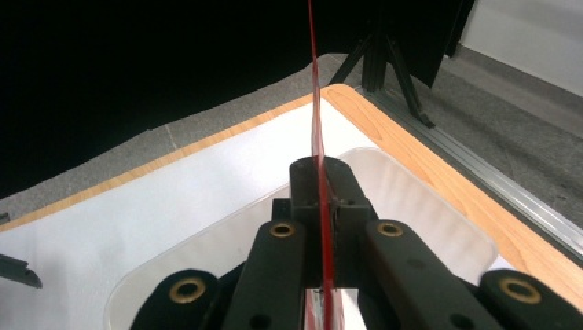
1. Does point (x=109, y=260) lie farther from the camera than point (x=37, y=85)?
No
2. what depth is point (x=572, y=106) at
1270 mm
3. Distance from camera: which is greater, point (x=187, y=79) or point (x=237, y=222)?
Point (x=187, y=79)
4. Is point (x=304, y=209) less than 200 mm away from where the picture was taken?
Yes
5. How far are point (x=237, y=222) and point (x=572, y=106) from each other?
1651 mm
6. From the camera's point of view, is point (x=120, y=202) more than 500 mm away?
No
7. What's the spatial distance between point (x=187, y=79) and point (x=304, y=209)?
1170 mm
